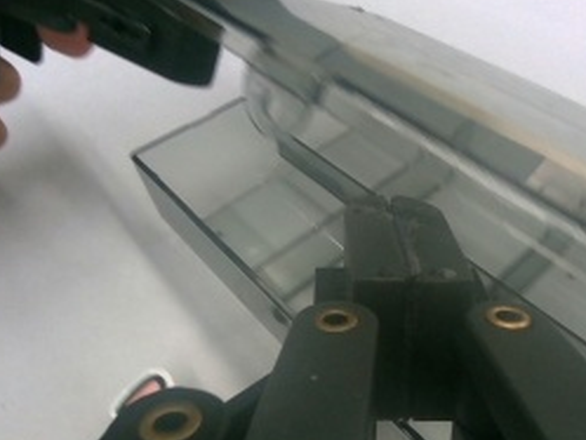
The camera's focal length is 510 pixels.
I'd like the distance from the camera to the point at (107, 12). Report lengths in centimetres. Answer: About 16.5 cm.
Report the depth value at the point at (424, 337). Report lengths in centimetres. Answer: About 7.9 cm.
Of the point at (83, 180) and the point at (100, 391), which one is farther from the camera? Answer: The point at (83, 180).
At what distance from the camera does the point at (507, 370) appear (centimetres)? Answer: About 5.8 cm.
